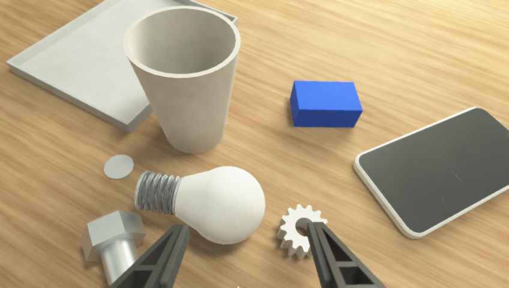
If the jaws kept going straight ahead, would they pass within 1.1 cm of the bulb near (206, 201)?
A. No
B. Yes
A

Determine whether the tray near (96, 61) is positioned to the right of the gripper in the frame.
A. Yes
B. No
B

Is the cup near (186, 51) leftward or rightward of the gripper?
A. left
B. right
A

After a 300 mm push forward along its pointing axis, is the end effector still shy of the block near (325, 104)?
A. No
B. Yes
A

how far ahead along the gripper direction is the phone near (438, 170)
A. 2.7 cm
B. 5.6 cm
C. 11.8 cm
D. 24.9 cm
C

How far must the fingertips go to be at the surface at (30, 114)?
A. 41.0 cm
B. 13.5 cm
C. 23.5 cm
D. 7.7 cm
C

